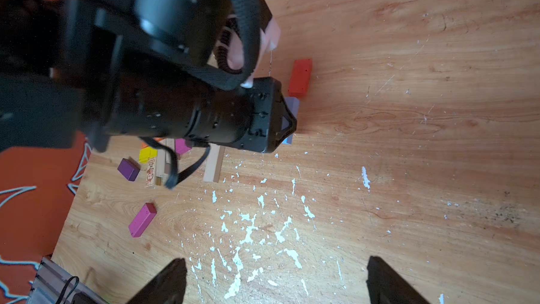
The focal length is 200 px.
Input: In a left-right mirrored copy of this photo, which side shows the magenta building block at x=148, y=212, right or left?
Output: right
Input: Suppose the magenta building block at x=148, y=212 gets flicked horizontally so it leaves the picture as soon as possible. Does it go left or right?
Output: left
